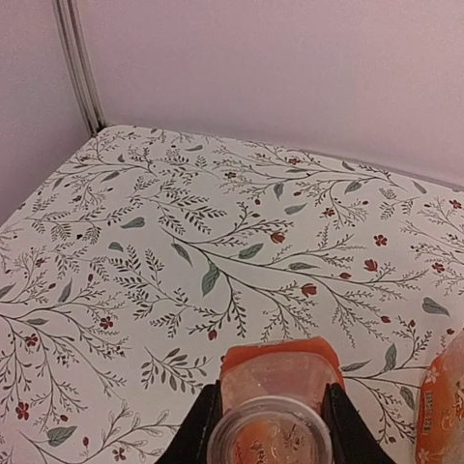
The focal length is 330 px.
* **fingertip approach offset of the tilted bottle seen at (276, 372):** 2.0 centimeters
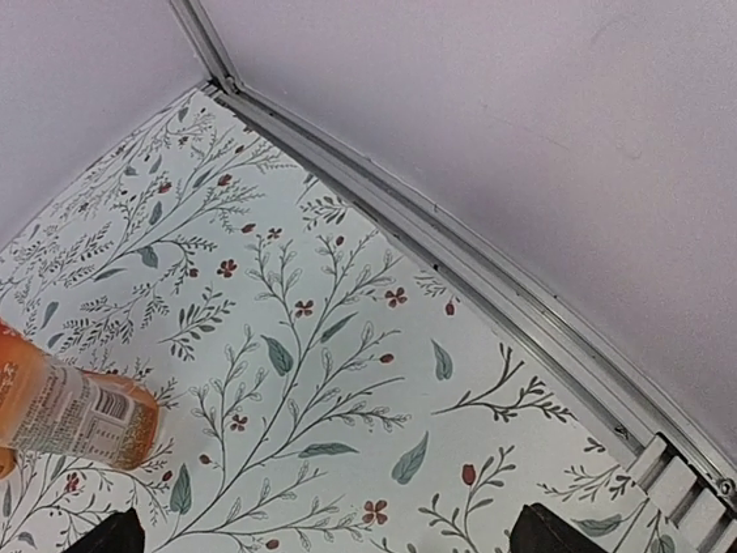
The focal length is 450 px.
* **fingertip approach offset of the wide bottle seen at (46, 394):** 9.2 centimeters
